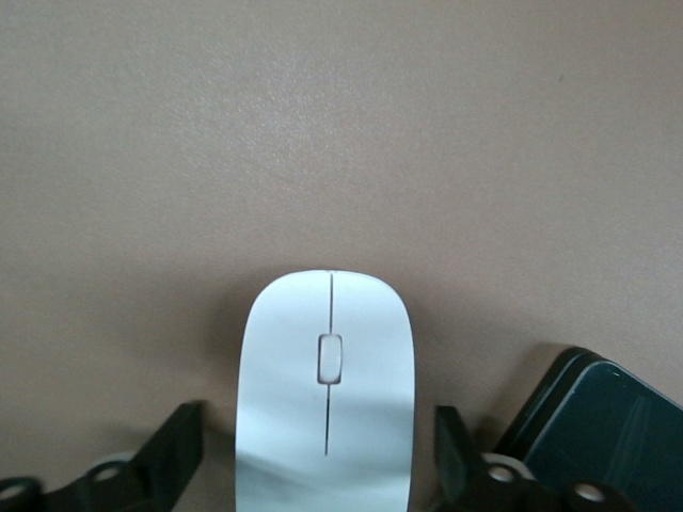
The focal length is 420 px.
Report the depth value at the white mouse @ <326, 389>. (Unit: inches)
5.2 inches
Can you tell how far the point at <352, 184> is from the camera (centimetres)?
14.5 centimetres
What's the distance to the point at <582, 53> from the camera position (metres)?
0.146 metres
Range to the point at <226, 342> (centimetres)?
14.7 centimetres
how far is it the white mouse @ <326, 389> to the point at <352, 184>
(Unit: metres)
0.070 metres
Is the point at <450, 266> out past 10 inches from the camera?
no
